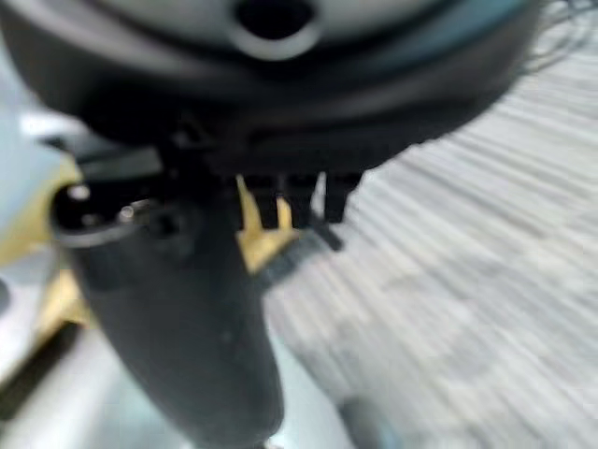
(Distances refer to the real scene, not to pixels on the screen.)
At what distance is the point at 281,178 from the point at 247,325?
5.5cm

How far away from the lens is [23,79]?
4.5 cm

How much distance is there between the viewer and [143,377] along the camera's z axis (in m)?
0.091

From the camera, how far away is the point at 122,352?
85mm

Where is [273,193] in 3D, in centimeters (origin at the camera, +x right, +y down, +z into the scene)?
(-1.1, -1.7, 12.0)

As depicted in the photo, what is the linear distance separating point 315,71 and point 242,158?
0.025m

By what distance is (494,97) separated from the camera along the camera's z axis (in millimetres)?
53

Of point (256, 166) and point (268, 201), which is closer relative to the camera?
point (256, 166)

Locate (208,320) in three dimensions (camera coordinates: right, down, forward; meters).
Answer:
(-0.028, 0.027, 0.086)

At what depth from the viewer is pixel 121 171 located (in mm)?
63

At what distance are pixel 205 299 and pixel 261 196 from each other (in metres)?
0.054

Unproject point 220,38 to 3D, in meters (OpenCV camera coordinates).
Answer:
(-0.011, -0.028, 0.040)

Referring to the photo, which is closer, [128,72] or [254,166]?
[128,72]

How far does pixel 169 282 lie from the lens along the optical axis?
74mm

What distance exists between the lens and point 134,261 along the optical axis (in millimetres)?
67

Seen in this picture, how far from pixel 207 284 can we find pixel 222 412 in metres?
0.055

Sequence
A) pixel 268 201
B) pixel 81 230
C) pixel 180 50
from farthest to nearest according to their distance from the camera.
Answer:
pixel 268 201 > pixel 81 230 > pixel 180 50

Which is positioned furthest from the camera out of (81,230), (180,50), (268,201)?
(268,201)

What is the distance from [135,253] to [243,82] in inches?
1.83

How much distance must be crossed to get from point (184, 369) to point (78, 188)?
60mm

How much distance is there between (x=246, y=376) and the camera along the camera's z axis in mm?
104

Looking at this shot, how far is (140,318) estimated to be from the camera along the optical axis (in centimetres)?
7.6

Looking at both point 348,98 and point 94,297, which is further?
point 94,297
